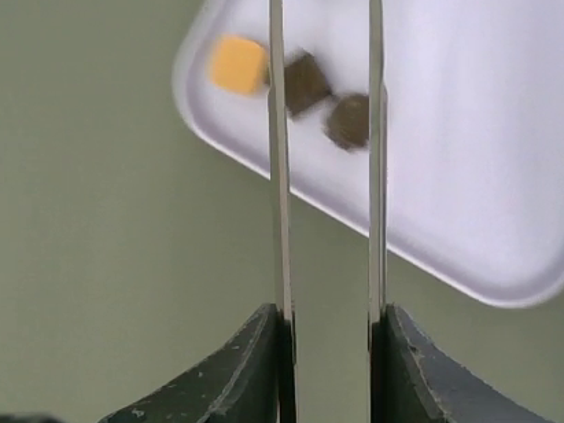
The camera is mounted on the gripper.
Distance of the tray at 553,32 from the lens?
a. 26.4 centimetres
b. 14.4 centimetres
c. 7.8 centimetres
a. 26.4 centimetres
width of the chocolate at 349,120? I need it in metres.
0.021 metres
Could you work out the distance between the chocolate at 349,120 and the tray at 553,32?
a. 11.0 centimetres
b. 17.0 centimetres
a. 11.0 centimetres
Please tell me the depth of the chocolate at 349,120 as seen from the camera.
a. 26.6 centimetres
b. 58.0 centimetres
a. 26.6 centimetres
